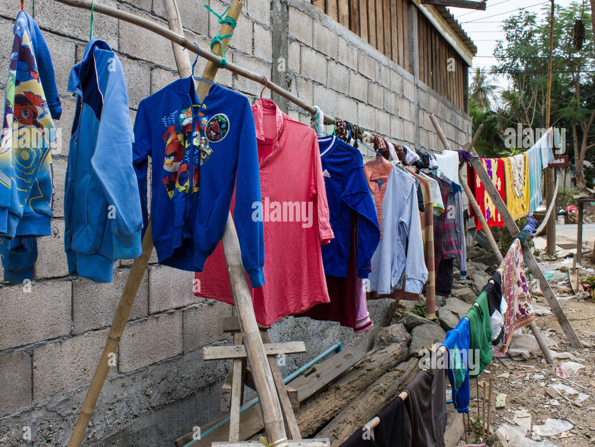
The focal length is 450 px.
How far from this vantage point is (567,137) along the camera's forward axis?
82.3 ft

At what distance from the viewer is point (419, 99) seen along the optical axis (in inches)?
312

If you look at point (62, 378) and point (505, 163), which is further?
point (505, 163)

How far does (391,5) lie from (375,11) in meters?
0.73

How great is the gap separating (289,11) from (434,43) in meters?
5.40

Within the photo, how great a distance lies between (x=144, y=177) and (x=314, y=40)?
332 centimetres

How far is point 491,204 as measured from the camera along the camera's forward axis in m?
6.14

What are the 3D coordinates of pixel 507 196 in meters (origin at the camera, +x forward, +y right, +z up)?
(6.35, 2.92, 0.37)

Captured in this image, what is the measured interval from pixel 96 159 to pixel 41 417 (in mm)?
1615

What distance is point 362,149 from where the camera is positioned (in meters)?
5.88

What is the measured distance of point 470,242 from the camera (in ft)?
34.0

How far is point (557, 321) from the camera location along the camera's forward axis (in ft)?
21.4

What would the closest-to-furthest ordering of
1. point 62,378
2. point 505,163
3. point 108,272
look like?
point 108,272 → point 62,378 → point 505,163

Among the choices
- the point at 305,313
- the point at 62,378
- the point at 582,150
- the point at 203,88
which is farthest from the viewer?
the point at 582,150

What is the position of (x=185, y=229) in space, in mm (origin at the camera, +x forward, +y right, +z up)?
(1998, -505, -26)

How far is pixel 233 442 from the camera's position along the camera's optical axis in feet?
6.52

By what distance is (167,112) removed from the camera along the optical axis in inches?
82.3

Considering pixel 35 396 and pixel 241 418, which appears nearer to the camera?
pixel 35 396

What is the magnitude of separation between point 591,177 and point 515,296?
86.1ft

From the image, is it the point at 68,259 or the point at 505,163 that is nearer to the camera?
the point at 68,259

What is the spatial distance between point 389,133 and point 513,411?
397cm

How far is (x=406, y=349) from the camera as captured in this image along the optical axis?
185 inches

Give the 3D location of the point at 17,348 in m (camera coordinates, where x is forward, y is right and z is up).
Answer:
(2.28, -1.48, -0.66)
